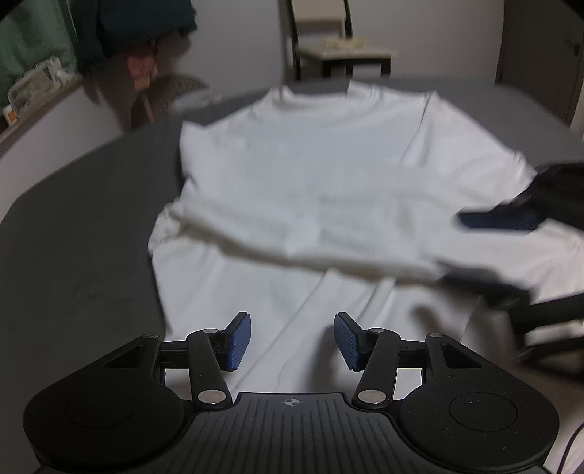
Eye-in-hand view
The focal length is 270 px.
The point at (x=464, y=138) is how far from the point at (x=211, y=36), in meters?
1.471 m

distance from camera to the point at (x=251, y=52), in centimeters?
125.3 cm

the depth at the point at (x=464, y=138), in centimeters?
27.5 cm

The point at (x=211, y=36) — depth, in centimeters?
110.3 cm

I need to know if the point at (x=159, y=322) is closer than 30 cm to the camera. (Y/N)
Y

